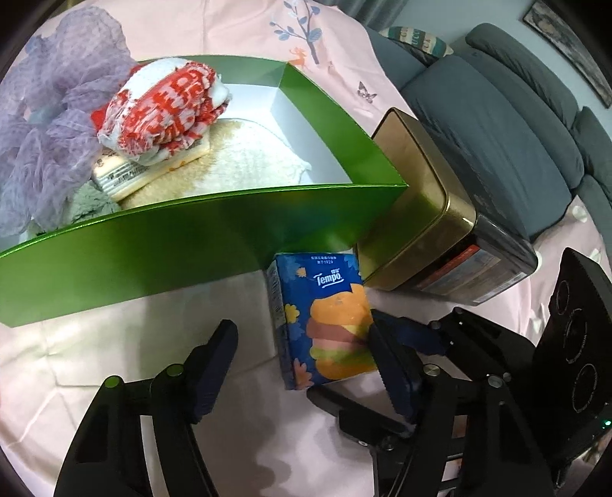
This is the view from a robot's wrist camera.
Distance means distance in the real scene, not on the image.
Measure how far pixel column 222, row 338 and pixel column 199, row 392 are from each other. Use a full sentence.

The straight-line distance between pixel column 222, row 338 and pixel column 199, row 392 is 2.9 cm.

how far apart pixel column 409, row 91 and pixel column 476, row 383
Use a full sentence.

A string stretched from pixel column 409, row 91 to pixel column 476, row 383 would measure 85.9 cm.

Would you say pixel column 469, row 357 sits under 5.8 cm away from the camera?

nope

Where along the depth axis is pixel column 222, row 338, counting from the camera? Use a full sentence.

Relative to the camera, pixel column 222, row 338 sits at a depth of 9.2 cm.

